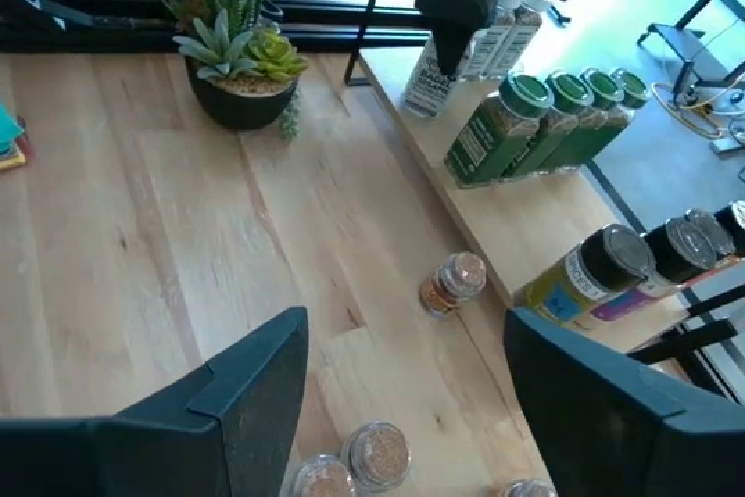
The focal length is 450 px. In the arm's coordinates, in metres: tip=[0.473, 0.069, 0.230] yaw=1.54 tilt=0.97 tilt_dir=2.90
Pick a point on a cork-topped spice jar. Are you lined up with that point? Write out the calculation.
Cork-topped spice jar: pixel (322, 467)
Going straight down, the gripper lands at: (275, 462)
Error right in the picture ≈ 0.019 m
Error up in the picture ≈ -0.009 m
Picture right, in the arm's axes = (cos(yaw), sin(yaw)) = (cos(1.54), sin(1.54)) = (0.031, 1.000)
Picture up, in the arm's axes = (-sin(yaw), cos(yaw)) = (-1.000, 0.031)
Move = error right * picture right + error up * picture up = 0.019 * (0.031, 1.000) + (-0.009) * (-1.000, 0.031) = (0.010, 0.019) m
Goal = tip + move = (0.473, 0.069) + (0.010, 0.019) = (0.483, 0.088) m
Distance to move = sqrt(0.010^2 + 0.019^2) = 0.021 m
Lined up (within 0.02 m)? 0.021 >= 0.02, so no
